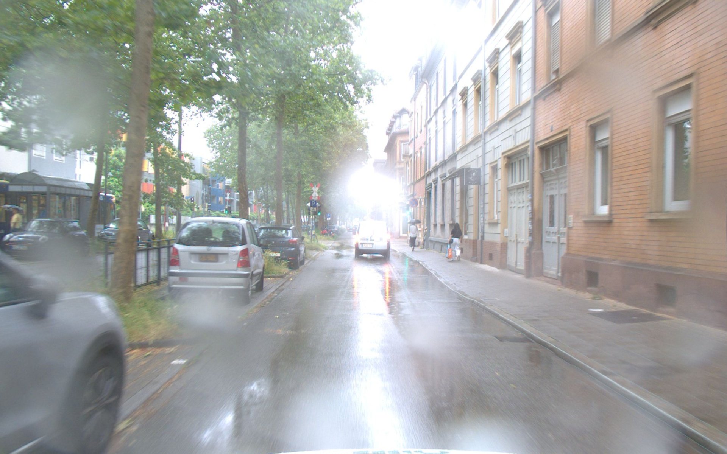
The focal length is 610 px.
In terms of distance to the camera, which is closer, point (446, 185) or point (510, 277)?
point (510, 277)

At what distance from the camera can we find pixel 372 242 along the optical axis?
29535 mm

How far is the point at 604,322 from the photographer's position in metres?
9.24

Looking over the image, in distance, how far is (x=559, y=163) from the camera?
15.4 metres

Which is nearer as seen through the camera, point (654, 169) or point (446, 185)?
point (654, 169)

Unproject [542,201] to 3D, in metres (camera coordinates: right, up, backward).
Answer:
(4.69, 0.56, -16.59)

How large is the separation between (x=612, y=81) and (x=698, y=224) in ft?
13.2

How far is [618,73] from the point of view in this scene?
1167 centimetres

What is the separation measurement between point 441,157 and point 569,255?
69.8 feet

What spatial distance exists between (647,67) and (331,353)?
24.4 feet

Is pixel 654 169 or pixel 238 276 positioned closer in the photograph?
pixel 654 169

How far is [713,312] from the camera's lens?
8444 mm

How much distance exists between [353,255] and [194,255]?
1871 cm

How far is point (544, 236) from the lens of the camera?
16.6 meters

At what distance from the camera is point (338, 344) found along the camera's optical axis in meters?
7.73

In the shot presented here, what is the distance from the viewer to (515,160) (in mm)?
19802

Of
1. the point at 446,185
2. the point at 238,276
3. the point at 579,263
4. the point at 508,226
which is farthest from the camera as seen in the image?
the point at 446,185

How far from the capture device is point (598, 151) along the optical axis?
42.7ft

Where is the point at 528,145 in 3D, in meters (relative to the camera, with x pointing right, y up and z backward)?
(4.59, 2.14, -17.71)

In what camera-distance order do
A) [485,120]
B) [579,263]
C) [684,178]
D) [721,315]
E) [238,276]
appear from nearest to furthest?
1. [721,315]
2. [684,178]
3. [238,276]
4. [579,263]
5. [485,120]

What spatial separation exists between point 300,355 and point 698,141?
6.47 meters

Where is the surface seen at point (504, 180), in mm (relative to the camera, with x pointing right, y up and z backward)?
(4509, 1376, -20415)

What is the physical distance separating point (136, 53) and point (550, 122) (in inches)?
421
